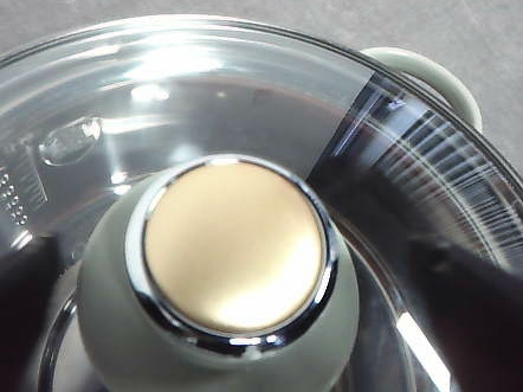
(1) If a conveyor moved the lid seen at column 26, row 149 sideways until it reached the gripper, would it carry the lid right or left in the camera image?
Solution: Right.
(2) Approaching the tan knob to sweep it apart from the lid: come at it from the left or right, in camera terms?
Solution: Left.
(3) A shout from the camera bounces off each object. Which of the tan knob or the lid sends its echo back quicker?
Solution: The tan knob.
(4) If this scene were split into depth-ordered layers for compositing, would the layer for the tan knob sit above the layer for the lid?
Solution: Yes.
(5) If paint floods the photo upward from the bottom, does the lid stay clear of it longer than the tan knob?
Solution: Yes.
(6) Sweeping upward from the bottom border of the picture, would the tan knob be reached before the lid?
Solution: Yes.
